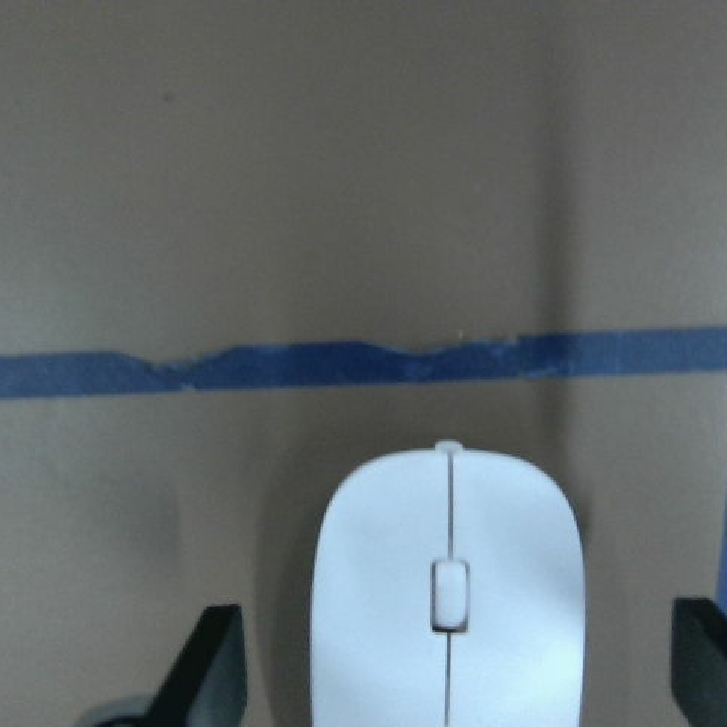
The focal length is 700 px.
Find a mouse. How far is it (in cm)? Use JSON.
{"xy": [450, 609], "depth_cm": 14.1}
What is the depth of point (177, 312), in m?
0.148
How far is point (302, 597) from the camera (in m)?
0.169
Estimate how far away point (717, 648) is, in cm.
12.4
